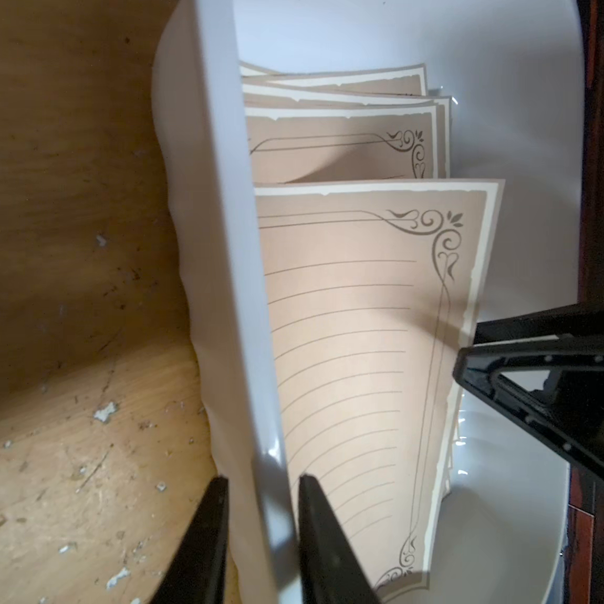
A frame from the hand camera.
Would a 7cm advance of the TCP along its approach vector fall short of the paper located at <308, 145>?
yep
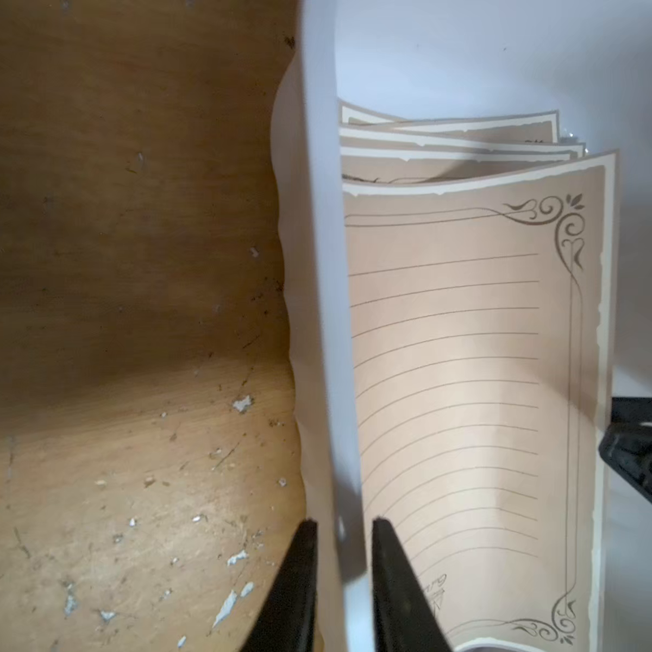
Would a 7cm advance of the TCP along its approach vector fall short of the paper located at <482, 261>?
yep
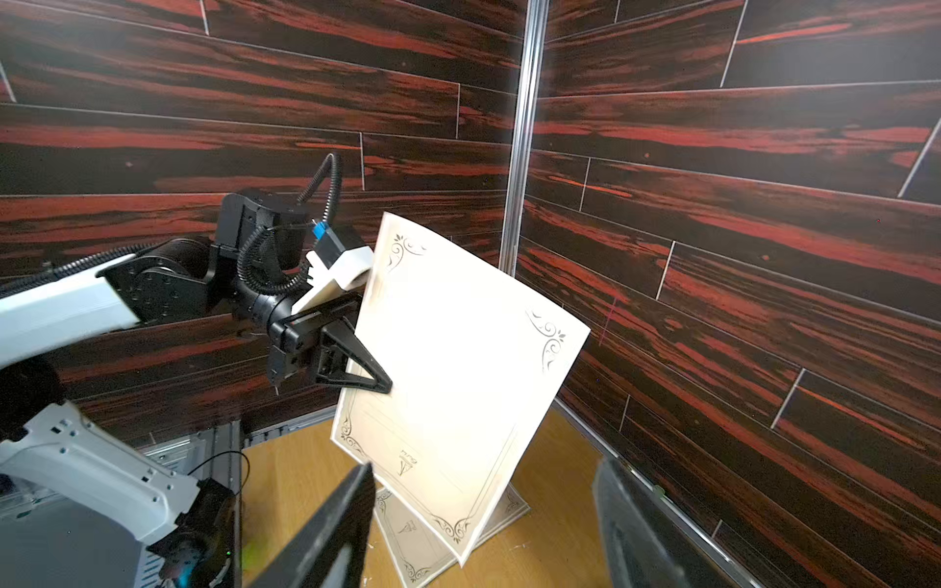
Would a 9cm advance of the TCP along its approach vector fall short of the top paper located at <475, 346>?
yep
